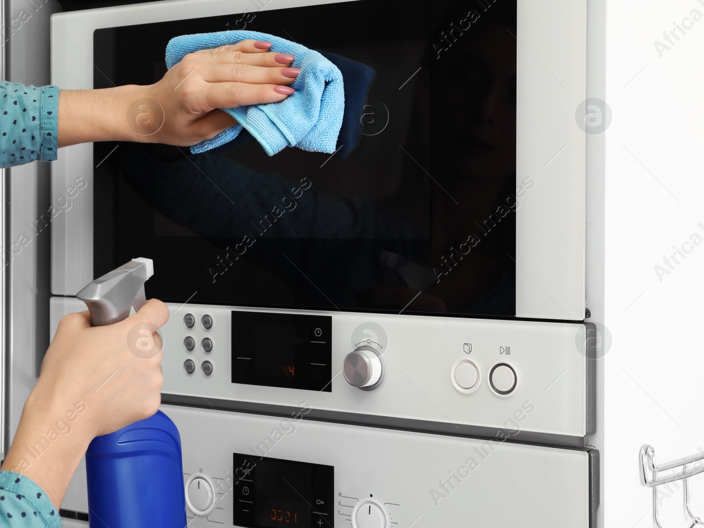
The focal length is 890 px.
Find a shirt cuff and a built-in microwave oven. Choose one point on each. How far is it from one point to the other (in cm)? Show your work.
Shirt cuff: pixel (49, 124), depth ~ 99.2 cm
Built-in microwave oven: pixel (371, 215), depth ~ 94.8 cm
Gap across the image ~ 36.9 cm
Depth gap = 99.2 - 94.8 = 4.4 cm
Straight-line distance = sqrt(gap across the image**2 + depth gap**2) = sqrt(36.9**2 + 4.4**2) = 37.2 cm
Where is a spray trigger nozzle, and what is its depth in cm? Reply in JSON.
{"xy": [117, 292], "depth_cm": 80.5}
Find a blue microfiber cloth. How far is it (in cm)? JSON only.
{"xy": [287, 115], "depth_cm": 89.3}
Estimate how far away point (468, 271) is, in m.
0.908
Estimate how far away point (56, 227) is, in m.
1.135
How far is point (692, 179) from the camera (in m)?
0.944
